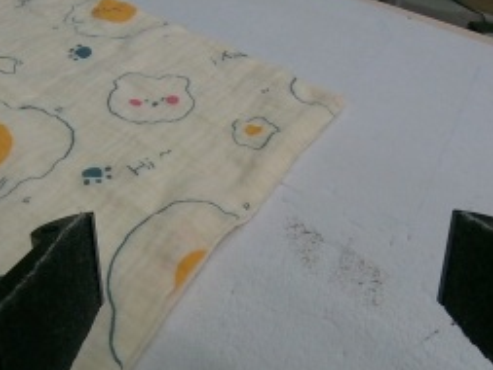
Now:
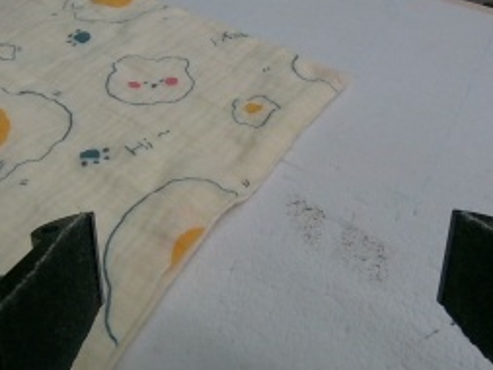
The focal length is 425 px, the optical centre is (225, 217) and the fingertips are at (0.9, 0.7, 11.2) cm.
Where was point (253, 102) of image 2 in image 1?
[253, 124]
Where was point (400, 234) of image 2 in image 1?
[395, 259]
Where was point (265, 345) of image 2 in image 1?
[266, 369]
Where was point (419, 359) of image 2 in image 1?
out of view
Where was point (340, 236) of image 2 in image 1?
[337, 260]
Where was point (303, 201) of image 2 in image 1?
[301, 225]
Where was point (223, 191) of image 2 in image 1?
[224, 214]
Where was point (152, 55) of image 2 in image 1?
[154, 73]
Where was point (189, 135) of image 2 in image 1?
[191, 155]
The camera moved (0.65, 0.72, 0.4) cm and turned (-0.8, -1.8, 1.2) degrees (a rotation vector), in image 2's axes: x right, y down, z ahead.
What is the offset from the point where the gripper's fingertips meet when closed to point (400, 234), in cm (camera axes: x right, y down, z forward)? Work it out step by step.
Match in image 1: (395, 259)
Lens distortion: small
Corrected for the turn = (395, 259) rotated by (0.8, 1.8, -1.2) degrees = (411, 250)
Parallax in y = 250 - 234 = 16 px
Pixels from centre = 250 - 217 = 33 px
Depth = (focal length · move down - pixels from centre · move ahead) / parallax = (425 · 0.72 - 33 · 0.4) / 16 = (306 - 13.2) / 16 = 292.8 / 16 = 18.3 cm
Right of the camera = (x - centre x) · depth / focal length = (400 - 225) · 18.3 / 425 = 7.5 cm
Down from the camera = (y - centre y) · depth / focal length = (234 - 217) · 18.3 / 425 = 0.7 cm
Offset = (right, down, depth) - fingertips = (7.5, 0.7, 18.3) - (0.9, 0.7, 11.2) = (6.6, 0.0, 7.1) cm
Would the fingertips close on that exact spot? no
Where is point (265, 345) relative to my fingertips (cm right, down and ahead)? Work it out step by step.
Match in image 1: (266, 369)
Lens distortion: small
Corrected for the turn = (266, 369) rotated by (0.8, 1.8, -1.2) degrees = (282, 362)
Parallax in x = 282 - 265 = 17 px
Pixels from centre = 282 - 225 = 57 px
Depth = (focal length · move right - pixels from centre · move ahead) / parallax = (425 · 0.65 - 57 · 0.4) / 17 = (276.25 - 22.8) / 17 = 253.45 / 17 = 14.9 cm
Right of the camera = (x - centre x) · depth / focal length = (265 - 225) · 14.9 / 425 = 1.4 cm
Down from the camera = (y - centre y) · depth / focal length = (345 - 217) · 14.9 / 425 = 4.5 cm
Offset = (right, down, depth) - fingertips = (1.4, 4.5, 14.9) - (0.9, 0.7, 11.2) = (0.5, 3.8, 3.7) cm
Would the fingertips close on that exact spot? no
